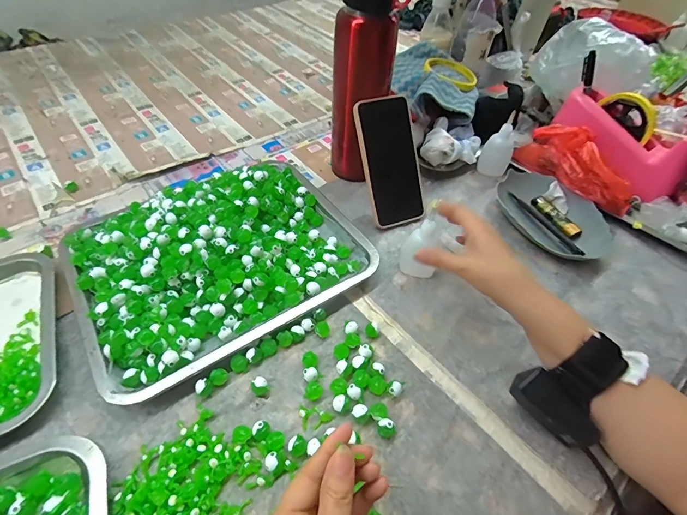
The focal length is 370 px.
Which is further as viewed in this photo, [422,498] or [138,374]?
[138,374]

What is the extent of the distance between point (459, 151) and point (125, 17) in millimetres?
1961

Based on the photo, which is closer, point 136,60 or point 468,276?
point 468,276

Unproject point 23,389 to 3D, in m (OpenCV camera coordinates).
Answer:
(-0.283, 0.116, 0.324)

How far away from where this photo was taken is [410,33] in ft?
3.08

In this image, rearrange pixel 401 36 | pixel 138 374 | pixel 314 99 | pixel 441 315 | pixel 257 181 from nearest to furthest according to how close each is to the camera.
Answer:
pixel 138 374 → pixel 441 315 → pixel 257 181 → pixel 314 99 → pixel 401 36

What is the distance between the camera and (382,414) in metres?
0.33

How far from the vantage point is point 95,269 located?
39.1 centimetres

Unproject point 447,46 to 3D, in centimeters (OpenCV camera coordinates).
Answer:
(19.0, -38.5, 66.9)

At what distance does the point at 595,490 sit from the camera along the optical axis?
30.4 cm

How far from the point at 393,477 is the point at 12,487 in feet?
0.97

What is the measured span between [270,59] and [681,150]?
0.77m

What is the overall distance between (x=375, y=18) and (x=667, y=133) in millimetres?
445

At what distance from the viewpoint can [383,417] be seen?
1.071ft

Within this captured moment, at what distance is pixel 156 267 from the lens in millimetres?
381

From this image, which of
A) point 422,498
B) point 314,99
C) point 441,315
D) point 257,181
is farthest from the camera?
point 314,99

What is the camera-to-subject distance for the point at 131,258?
0.39m

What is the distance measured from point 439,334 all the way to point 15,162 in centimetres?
65.1

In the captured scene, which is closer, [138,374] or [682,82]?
[138,374]

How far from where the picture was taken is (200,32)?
0.90 m

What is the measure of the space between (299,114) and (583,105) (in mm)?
464

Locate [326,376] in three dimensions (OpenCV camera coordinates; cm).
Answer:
(-1.6, 11.7, 35.8)

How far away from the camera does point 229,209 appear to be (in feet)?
1.41
